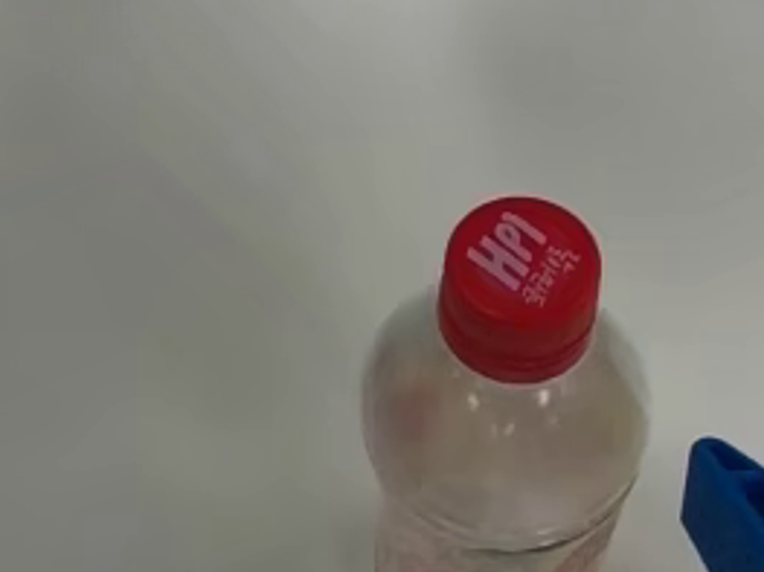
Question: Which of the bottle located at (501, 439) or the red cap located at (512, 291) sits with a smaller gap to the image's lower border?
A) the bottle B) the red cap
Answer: A

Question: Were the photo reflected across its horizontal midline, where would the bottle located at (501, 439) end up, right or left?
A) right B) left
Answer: A

